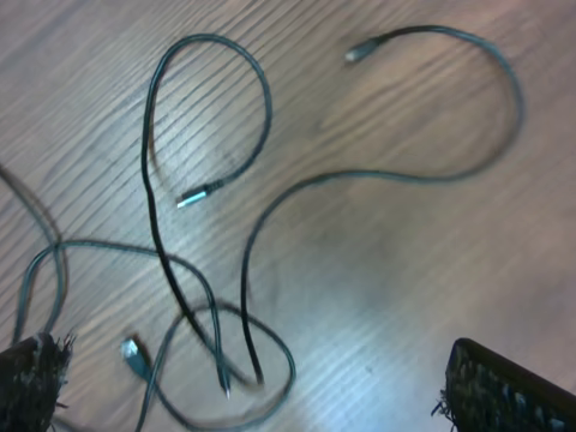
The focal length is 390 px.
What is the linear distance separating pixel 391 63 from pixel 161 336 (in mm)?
321

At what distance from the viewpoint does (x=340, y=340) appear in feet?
1.229

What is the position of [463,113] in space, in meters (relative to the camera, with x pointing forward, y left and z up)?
(0.363, -0.159, 0.093)

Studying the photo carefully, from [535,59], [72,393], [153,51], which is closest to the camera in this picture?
[153,51]

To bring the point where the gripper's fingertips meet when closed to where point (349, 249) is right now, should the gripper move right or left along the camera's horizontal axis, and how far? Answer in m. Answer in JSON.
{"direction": "right", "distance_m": 0.063}

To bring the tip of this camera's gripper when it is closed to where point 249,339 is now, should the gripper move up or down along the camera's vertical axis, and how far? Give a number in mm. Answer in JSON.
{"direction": "down", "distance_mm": 80}

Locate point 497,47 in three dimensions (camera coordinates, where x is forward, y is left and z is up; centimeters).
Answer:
(36.0, -18.7, 15.2)

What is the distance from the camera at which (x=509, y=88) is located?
1.203ft

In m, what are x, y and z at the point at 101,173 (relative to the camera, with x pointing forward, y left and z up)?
(0.324, 0.161, 0.037)

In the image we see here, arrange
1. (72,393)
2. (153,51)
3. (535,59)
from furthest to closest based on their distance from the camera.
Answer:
1. (535,59)
2. (72,393)
3. (153,51)

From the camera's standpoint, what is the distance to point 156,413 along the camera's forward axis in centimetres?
35.8

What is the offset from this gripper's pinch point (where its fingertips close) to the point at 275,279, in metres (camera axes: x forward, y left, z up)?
(0.263, 0.005, -0.023)

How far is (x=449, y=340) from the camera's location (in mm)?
391

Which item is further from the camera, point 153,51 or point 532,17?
point 532,17

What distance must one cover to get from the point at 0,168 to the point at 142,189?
119mm

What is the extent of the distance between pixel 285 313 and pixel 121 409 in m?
0.178

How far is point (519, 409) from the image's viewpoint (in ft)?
0.245

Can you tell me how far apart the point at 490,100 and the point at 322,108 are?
0.156 meters

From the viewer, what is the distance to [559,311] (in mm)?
405

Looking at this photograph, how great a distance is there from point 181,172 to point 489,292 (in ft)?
1.028

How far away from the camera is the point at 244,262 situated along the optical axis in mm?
351

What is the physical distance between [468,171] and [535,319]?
0.550ft

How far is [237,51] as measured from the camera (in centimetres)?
32.7

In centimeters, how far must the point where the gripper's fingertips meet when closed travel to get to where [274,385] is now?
30.4

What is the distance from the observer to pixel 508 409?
0.078 m

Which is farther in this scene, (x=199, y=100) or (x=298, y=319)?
(x=298, y=319)
